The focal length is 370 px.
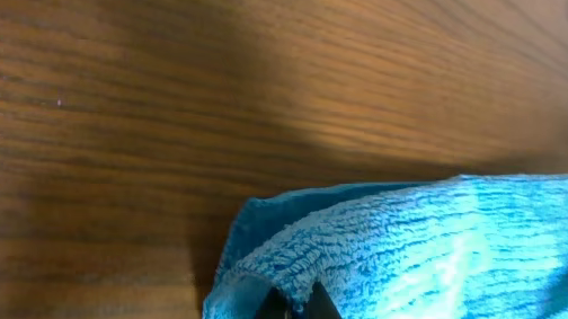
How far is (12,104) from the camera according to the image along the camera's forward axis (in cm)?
11.0

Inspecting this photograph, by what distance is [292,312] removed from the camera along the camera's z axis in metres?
0.077

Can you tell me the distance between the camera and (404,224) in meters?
0.160

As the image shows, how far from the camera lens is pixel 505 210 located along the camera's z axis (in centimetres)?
20.8

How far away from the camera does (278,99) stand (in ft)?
0.517

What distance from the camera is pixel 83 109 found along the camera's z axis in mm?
120

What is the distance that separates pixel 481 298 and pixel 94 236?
193 mm

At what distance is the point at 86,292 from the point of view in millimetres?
114

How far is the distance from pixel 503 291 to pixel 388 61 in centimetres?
14.6

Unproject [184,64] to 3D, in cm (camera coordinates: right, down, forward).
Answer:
(-3.7, -3.5, 13.8)

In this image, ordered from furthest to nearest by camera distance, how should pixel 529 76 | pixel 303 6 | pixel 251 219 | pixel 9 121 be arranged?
1. pixel 529 76
2. pixel 303 6
3. pixel 251 219
4. pixel 9 121

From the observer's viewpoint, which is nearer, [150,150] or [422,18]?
[150,150]

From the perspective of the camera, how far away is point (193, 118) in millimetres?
138

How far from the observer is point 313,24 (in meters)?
0.172

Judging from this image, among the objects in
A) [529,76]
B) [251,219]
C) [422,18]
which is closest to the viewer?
[251,219]

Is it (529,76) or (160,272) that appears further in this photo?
(529,76)

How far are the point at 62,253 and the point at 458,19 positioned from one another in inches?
9.68

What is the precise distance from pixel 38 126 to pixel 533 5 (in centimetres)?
34.7

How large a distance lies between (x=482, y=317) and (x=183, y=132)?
184 mm

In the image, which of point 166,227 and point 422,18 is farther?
point 422,18

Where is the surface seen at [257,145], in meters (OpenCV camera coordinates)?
(-0.011, -0.005, 0.150)

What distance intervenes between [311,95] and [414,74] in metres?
0.074

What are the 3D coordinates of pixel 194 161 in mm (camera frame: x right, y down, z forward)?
(-33, 1, 136)
